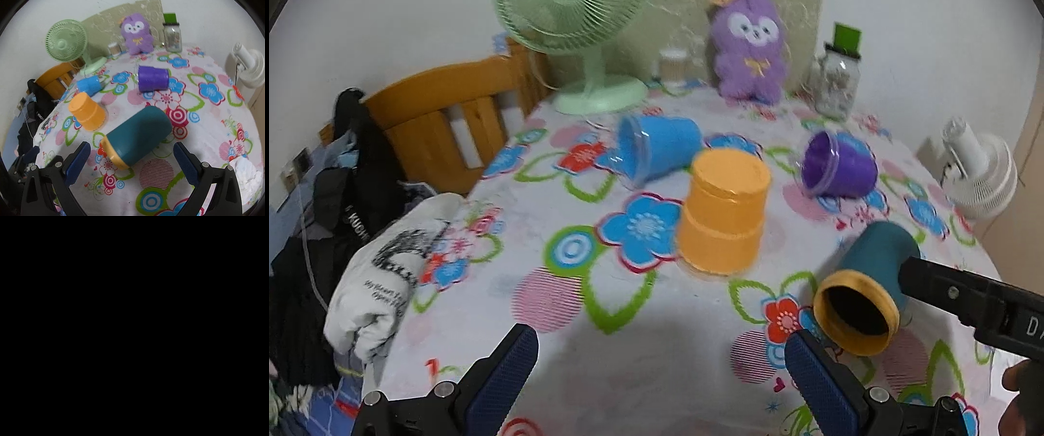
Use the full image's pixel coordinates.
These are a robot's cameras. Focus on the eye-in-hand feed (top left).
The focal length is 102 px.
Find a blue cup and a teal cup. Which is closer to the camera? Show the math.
Blue cup: pixel (88, 85), depth ≈ 28.5 cm
Teal cup: pixel (137, 136), depth ≈ 14.0 cm
Comparison: 14.0 < 28.5
Closer: teal cup
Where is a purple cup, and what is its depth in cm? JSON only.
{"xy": [153, 81], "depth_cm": 21.6}
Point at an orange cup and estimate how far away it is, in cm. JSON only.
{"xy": [87, 111], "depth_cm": 19.4}
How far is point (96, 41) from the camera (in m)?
0.459
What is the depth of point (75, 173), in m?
0.071
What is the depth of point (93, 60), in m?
0.499
